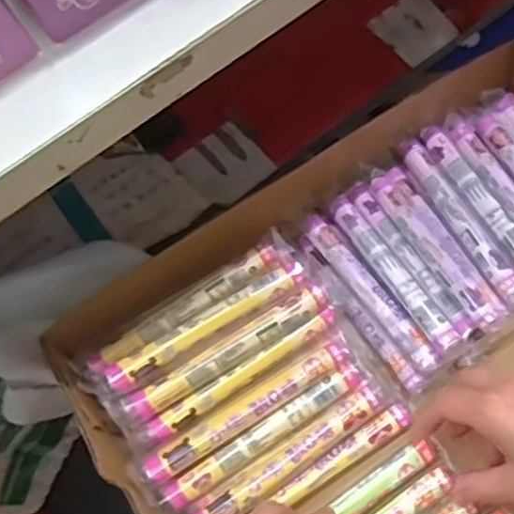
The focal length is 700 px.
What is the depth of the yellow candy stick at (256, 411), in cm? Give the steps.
Edges: (144, 474), (343, 344)
Actual size ≈ 15.1 cm
Apparent size = √((343 − 144)² + (474 − 344)²) = 238 px
Distance = focal length × actual size / apparent size = 700 × 15.1 / 238 = 44.4 cm
